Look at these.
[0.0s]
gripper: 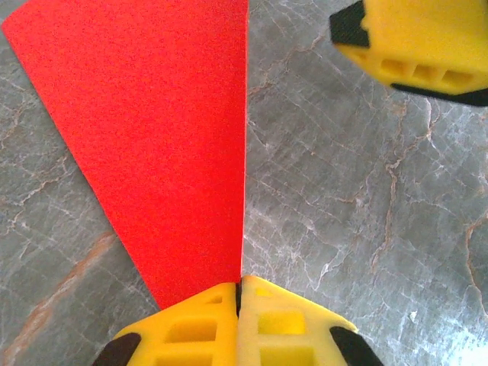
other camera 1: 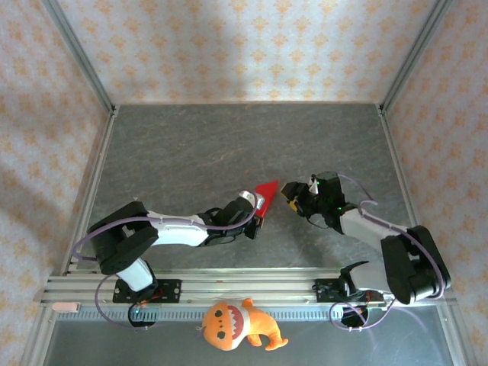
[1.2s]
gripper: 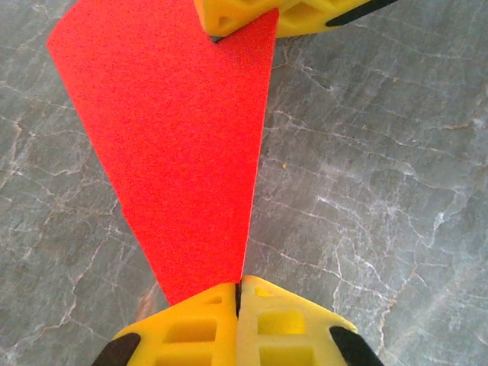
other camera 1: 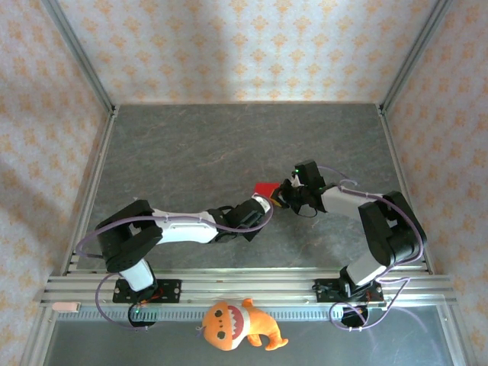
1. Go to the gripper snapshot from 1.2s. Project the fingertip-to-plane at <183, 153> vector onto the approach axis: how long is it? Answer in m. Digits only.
0.048
